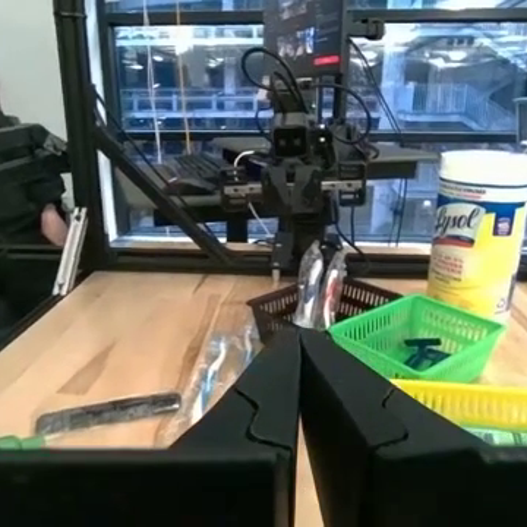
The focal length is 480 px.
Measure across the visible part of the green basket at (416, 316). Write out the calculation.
True size ≈ 14.0 cm
Edge pixels: (353, 318), (485, 365)
Size in the image = √((485 − 353)² + (365 − 318)²) = 140 px
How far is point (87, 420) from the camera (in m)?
0.427
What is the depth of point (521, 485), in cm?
3.5
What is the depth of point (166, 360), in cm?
53.3
